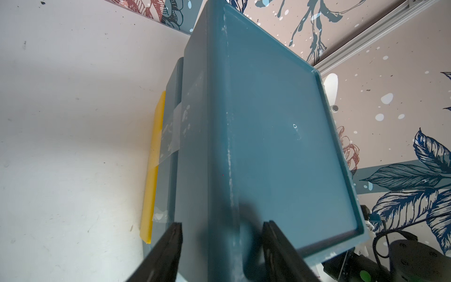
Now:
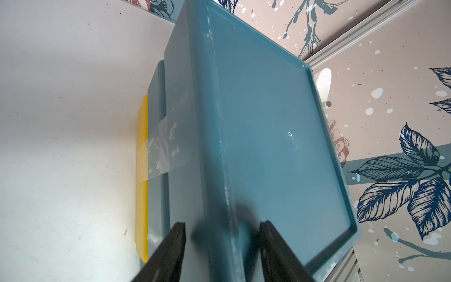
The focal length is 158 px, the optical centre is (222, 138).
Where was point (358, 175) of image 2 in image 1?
[370, 184]
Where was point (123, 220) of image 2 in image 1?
[129, 216]
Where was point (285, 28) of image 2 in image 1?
[290, 36]
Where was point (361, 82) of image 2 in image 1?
[369, 88]
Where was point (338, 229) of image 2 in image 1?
[342, 228]
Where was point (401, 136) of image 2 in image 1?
[415, 142]
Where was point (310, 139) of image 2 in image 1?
[313, 136]
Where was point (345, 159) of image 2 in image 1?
[356, 167]
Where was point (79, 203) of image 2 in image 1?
[89, 198]
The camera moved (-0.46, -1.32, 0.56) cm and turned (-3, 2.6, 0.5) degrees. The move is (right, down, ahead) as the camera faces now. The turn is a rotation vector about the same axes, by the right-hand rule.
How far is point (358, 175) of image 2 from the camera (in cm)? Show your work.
Match in image 1: (370, 184)
Lens distortion: small
With the camera's turn undone = (370, 184) rotated by (3, -2.6, -0.5) degrees = (356, 172)
Disparity in y = 172 − 175 = -3 px, too small to triangulate
Estimated depth ≈ 61.6 cm
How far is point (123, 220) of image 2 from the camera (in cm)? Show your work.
Match in image 1: (129, 216)
Lens distortion: small, but non-square pixels can throw off triangulation
Estimated depth ≈ 23.7 cm
